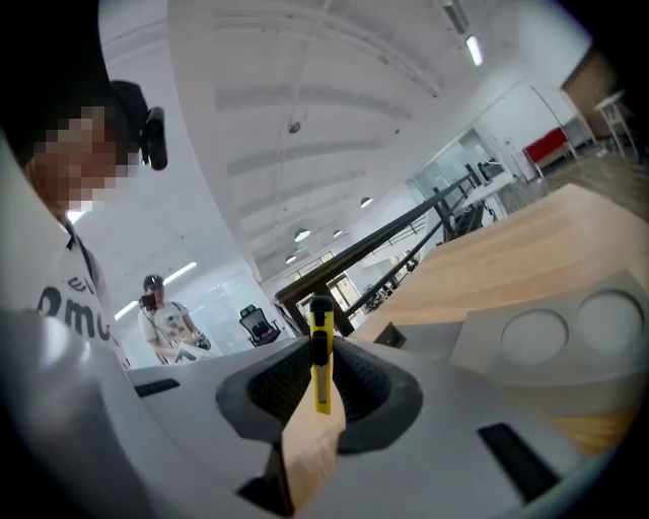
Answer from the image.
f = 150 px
**i need the depth for the knife seen at (321, 357)
Roughly is fine.**
0.1 m.

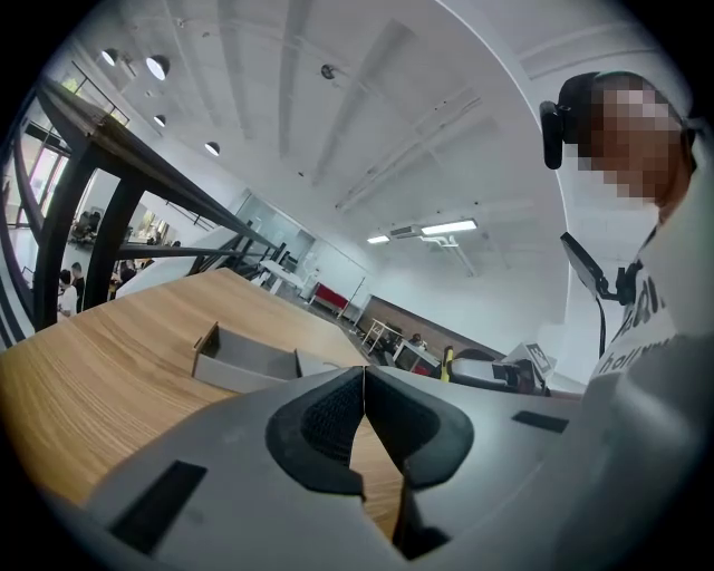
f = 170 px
**i need the depth for the spot at (376, 287)
Roughly is fine.**
5.9 m.

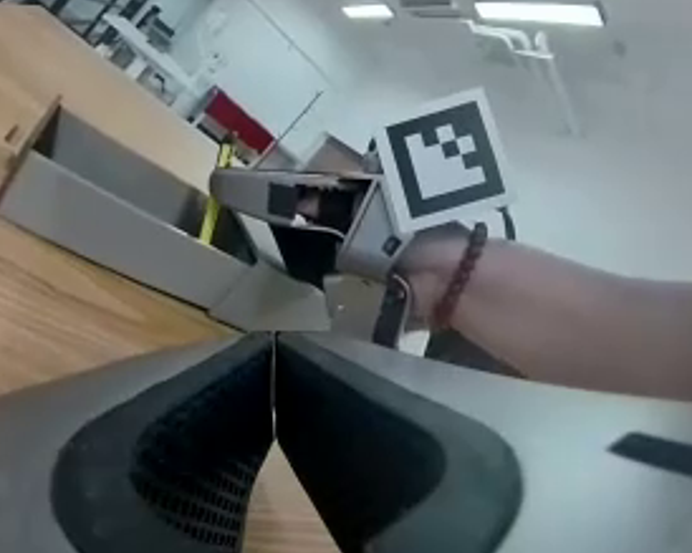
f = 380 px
**i need the depth for the box seen at (114, 205)
Roughly is fine.**
0.2 m.

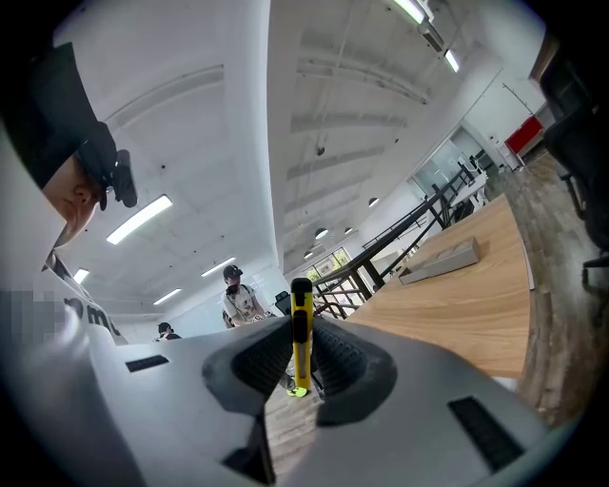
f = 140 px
**i need the depth for the utility knife seen at (300, 314)
Roughly is fine.**
0.1 m.

